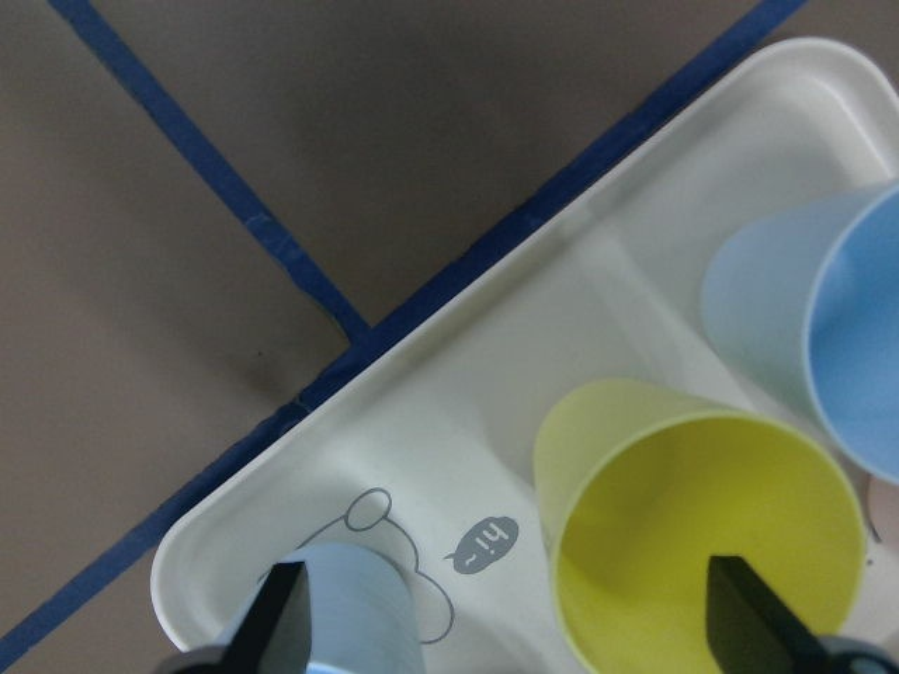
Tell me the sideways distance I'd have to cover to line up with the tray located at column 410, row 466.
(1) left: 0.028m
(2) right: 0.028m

(1)

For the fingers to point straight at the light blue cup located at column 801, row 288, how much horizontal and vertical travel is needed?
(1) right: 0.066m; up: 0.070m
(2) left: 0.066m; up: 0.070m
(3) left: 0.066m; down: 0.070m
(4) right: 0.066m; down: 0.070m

(1)

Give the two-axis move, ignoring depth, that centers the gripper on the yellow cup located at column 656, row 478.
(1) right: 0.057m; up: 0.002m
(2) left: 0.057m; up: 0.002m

(1)

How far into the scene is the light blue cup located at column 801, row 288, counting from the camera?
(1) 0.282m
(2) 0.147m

(2)

